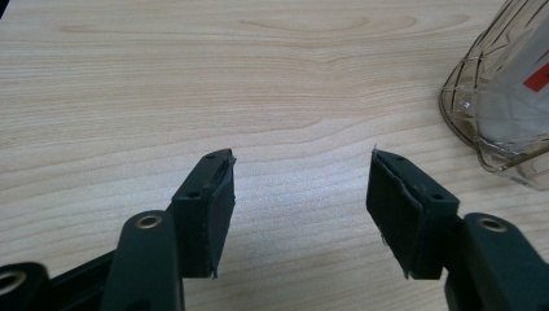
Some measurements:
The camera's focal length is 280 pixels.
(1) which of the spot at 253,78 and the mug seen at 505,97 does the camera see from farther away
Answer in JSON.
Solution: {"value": "spot at 253,78"}
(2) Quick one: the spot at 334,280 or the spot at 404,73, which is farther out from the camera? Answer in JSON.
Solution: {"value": "spot at 404,73"}
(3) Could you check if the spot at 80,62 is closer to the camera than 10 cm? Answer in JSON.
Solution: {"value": false}
